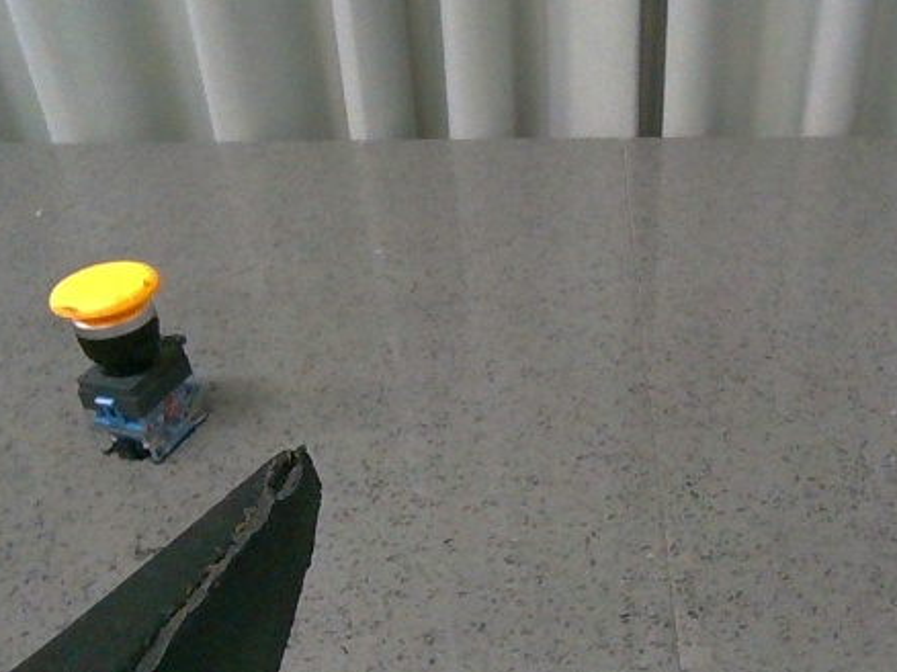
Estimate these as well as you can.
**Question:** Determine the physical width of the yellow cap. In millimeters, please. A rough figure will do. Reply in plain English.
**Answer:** Roughly 37 millimeters.

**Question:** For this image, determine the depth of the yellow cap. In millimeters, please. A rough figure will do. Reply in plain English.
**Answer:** Its depth is about 309 millimeters.

